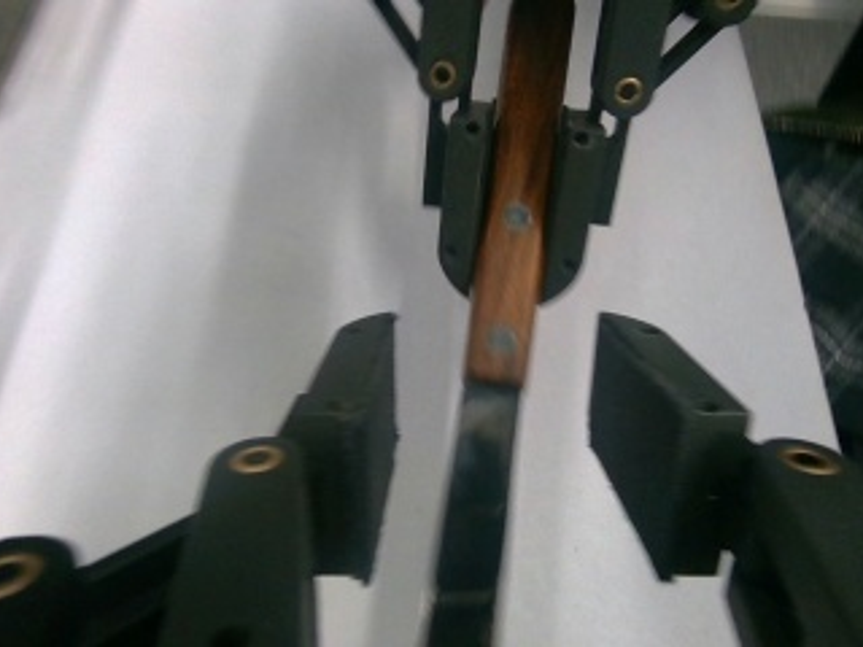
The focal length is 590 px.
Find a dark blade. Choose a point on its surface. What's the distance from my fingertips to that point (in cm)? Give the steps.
Where the fingertips would meet: at (492, 362), depth ≈ 11.4 cm
Dark blade: at (467, 567), depth ≈ 10.6 cm
Forward = object depth - fingertip depth = 10.6 - 11.4 = -0.8 cm
Right of the fingertips ≈ -0.5 cm
Down from the fingertips ≈ 3.7 cm
Total distance = √(forward² + right² + down²) = √((-0.8)² + (-0.5)² + 3.7²) = 3.8 cm
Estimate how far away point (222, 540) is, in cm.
5.7
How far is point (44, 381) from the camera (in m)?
0.166
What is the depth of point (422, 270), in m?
0.182
